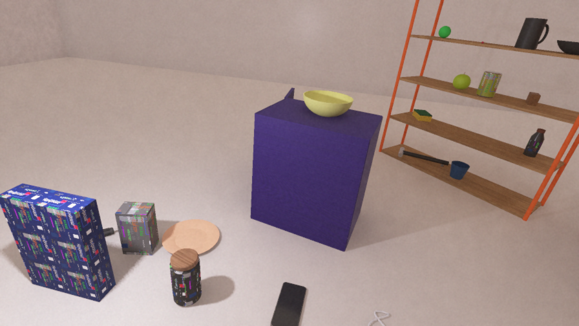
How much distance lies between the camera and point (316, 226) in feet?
3.44

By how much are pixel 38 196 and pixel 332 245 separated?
84.2 cm

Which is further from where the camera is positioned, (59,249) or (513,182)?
(513,182)

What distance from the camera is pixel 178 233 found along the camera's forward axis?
40.96 inches

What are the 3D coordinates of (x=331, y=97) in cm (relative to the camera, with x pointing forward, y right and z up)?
(109.7, 15.5, 23.7)

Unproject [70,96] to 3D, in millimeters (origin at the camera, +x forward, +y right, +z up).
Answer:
(2298, -1673, 512)

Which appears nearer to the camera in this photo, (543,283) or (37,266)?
(37,266)

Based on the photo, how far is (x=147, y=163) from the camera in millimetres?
1468

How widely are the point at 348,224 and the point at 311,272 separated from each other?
19.6 centimetres

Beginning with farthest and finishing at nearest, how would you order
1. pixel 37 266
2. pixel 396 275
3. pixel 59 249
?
pixel 396 275 → pixel 37 266 → pixel 59 249

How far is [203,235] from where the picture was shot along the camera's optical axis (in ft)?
3.44

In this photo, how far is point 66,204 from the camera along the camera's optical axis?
2.251ft

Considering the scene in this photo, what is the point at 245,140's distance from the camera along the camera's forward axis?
184.5 cm

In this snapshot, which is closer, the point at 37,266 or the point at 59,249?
the point at 59,249

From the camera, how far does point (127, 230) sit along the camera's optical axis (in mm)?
900

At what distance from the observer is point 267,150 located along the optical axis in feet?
3.31

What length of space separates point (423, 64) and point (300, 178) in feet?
4.11

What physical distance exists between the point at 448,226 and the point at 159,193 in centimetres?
120.1

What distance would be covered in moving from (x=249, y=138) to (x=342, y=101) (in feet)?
2.98

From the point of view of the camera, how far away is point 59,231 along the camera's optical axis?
27.49 inches

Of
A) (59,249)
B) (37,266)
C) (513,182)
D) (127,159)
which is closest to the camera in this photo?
(59,249)

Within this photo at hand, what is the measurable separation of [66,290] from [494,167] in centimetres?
211.4

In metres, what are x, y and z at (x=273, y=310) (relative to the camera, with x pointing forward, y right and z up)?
(0.813, -0.045, -0.399)
